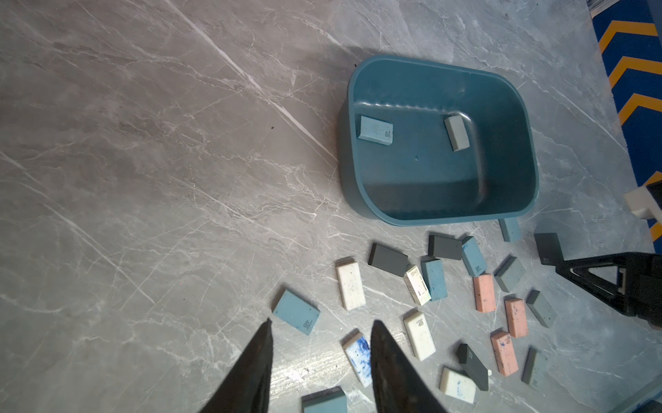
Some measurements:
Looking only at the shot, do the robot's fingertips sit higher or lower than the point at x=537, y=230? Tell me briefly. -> In the shot, the robot's fingertips appear lower than the point at x=537, y=230.
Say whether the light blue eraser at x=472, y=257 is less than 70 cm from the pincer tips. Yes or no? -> yes
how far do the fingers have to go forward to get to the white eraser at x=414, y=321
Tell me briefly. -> Estimated 12.0 cm.
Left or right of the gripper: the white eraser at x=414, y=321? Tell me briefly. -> Right, no doubt.
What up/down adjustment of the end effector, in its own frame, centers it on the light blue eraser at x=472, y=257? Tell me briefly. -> It's 11.1 cm down in the gripper's frame.
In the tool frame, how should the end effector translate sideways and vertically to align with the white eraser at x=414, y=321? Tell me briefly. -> Move the gripper 10.6 cm right and 15.0 cm down.
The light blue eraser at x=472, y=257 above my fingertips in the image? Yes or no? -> Yes.
